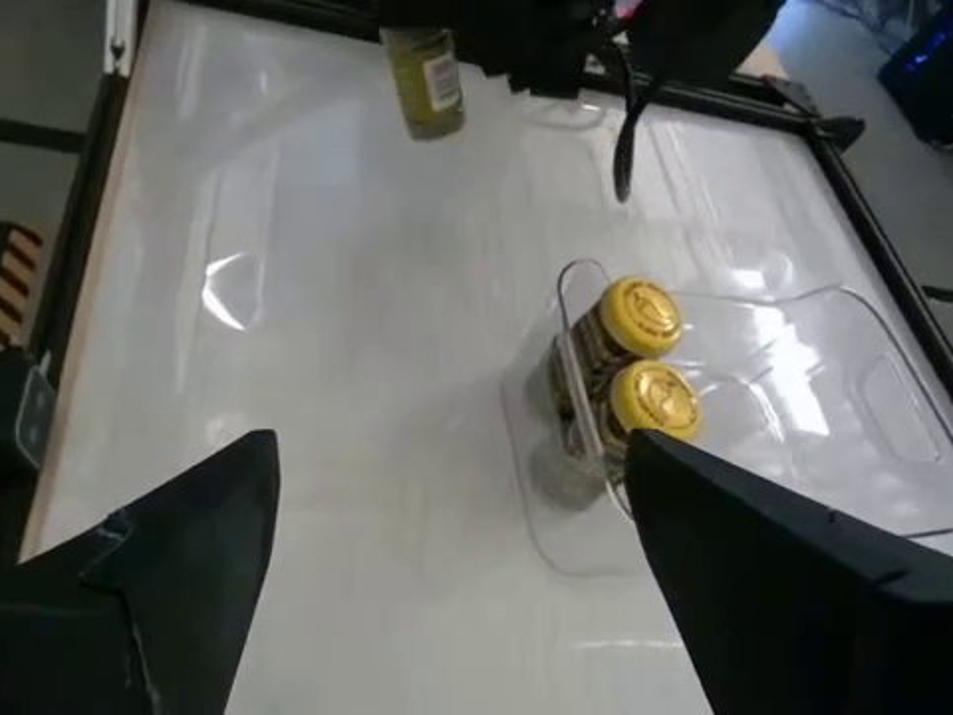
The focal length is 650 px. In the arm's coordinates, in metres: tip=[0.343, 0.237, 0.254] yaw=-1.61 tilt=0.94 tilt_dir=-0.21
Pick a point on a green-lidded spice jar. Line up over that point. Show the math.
Green-lidded spice jar: pixel (417, 46)
Spot straight below the gripper: (310, 666)
Offset right in the image: about 0.026 m
Offset up in the image: about 0.336 m
Image right, in the arm's axes = (cos(yaw), sin(yaw)) = (cos(-1.61), sin(-1.61)) = (-0.039, -0.999)
Image up, in the arm's axes = (-sin(yaw), cos(yaw)) = (0.999, -0.039)
Move = offset right * image right + offset up * image up = 0.026 * (-0.039, -0.999) + 0.336 * (0.999, -0.039) = (0.335, -0.039) m
Goal = tip + move = (0.343, 0.237) + (0.335, -0.039) = (0.678, 0.198) m
Length of the move = sqrt(0.335^2 + (-0.039)^2) = 0.337 m
Already lined up (within 0.02 m)? 0.337 >= 0.02, so no
